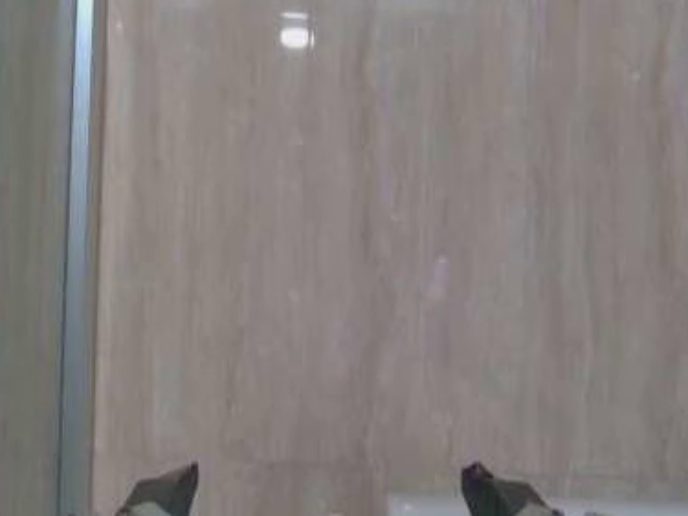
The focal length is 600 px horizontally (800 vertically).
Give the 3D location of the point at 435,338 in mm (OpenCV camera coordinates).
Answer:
(115, 80, 775)

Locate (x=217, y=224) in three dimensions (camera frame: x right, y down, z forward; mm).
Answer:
(-164, -29, 756)

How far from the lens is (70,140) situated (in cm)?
71.2

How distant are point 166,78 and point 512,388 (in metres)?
0.536

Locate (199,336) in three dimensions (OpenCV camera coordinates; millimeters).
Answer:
(-184, 76, 737)

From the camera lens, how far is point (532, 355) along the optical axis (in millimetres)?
784

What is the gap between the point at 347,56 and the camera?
0.801m

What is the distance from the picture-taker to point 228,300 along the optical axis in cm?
74.7

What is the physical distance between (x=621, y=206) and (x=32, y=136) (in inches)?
29.40

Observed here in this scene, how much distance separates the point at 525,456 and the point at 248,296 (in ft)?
1.258

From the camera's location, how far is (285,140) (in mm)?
780

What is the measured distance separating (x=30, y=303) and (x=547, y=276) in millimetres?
640

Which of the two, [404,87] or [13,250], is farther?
[404,87]

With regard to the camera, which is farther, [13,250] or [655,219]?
[655,219]

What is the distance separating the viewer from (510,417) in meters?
0.772

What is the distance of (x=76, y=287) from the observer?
69.4cm

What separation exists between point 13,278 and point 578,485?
71.6cm

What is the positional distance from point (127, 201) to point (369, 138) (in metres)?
0.316

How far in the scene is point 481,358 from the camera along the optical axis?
77.8 centimetres

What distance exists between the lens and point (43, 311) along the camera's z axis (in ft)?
2.207
